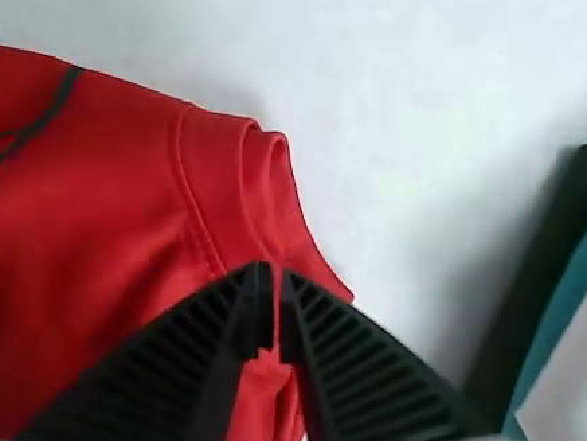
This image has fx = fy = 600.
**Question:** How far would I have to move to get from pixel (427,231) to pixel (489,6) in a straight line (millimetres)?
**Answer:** approximately 79 millimetres

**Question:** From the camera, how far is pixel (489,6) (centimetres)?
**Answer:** approximately 20.1 centimetres

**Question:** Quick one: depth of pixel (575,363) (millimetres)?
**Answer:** approximately 157 millimetres

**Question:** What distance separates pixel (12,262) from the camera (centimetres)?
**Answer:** approximately 17.4 centimetres

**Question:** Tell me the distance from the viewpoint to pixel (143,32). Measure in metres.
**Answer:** approximately 0.191 metres

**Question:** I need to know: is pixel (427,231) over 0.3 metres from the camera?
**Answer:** no

